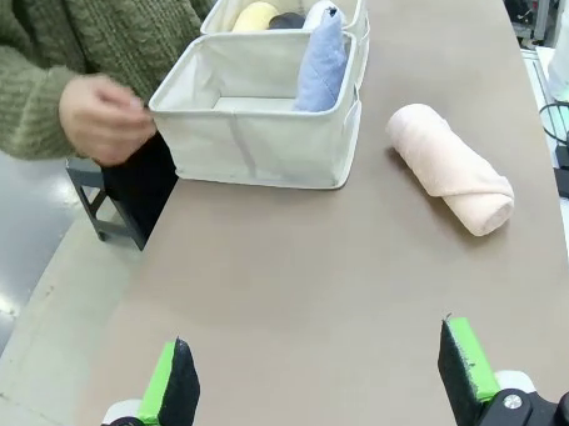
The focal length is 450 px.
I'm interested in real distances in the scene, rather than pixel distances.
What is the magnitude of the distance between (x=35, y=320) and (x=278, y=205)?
143.7 centimetres

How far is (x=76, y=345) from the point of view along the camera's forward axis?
1508 millimetres

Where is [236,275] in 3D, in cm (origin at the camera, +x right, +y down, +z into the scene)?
(-6.2, 8.2, 59.2)

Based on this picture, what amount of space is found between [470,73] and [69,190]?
6.282ft

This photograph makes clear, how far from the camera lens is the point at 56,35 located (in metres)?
0.583

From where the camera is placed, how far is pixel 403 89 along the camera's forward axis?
0.782 m

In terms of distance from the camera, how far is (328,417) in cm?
46.1

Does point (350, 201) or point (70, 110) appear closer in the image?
point (70, 110)

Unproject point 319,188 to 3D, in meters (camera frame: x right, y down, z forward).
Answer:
(0.051, -0.036, 0.660)

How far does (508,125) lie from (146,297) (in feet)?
2.066

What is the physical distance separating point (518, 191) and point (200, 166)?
48.1 centimetres

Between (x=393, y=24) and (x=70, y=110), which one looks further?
(x=393, y=24)

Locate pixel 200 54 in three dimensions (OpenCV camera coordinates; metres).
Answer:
(-0.144, -0.276, 0.746)

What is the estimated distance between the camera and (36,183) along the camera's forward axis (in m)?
2.153

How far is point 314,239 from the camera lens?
0.611 metres

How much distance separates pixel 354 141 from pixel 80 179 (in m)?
1.214

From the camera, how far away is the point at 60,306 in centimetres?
163.3

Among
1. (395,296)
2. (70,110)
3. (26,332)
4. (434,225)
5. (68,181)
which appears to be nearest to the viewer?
(70,110)

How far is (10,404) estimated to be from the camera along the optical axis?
4.498ft

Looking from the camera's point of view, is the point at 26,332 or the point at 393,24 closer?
the point at 393,24

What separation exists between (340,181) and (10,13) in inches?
20.72

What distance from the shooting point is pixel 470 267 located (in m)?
0.548

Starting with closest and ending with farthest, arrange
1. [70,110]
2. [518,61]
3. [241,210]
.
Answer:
[70,110]
[241,210]
[518,61]
